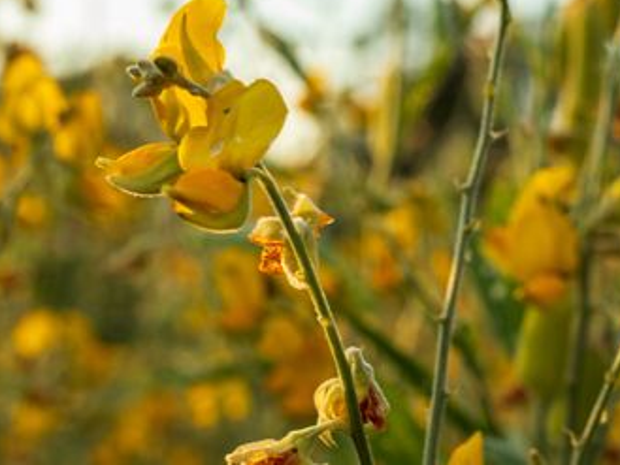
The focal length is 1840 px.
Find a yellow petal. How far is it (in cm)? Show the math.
Pixel: (236, 128)
Endpoints: (183, 168), (277, 93)
Apparent size = sqrt((277 - 183)**2 + (168 - 93)**2) = 120 px
True size ~ 2.0 cm
Distance from the camera = focal length * true size / apparent size = 1840 * 2.0 / 120 = 30.7 cm
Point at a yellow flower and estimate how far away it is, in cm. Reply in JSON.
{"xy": [198, 123], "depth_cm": 31.4}
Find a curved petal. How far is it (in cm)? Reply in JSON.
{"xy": [195, 38], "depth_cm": 31.2}
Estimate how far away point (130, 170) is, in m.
0.301
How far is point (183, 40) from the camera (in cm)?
31.0
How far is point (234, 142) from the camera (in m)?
0.300
